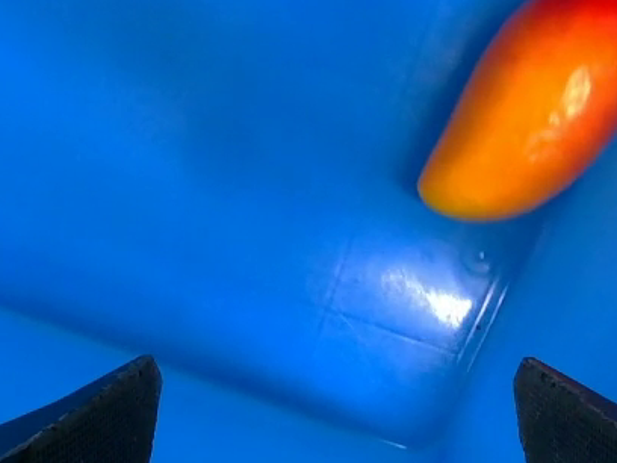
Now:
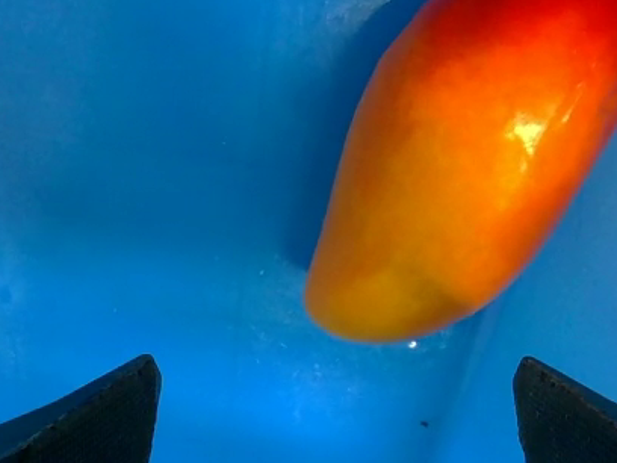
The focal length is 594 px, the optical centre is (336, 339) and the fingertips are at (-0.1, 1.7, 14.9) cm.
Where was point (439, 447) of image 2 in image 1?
[485, 350]
